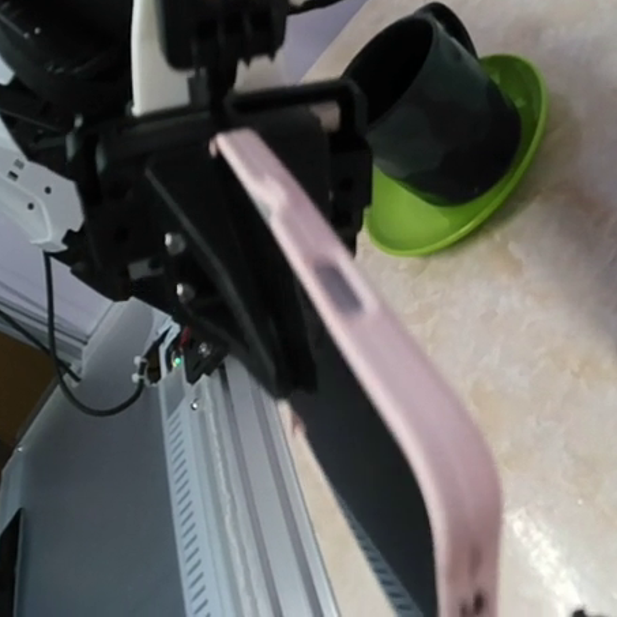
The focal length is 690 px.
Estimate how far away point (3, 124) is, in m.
0.309
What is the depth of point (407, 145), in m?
0.373
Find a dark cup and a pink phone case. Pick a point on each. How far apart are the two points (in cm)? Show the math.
Dark cup: pixel (443, 134), depth ≈ 37.1 cm
Pink phone case: pixel (446, 450), depth ≈ 10.0 cm
Difference across the image ≈ 11.0 cm
Depth difference = 37.1 − 10.0 = 27.1 cm
Total distance = √(difference across the image² + depth difference²) = √(11.0² + 27.1²) = 29.2 cm
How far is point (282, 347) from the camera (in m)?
0.176
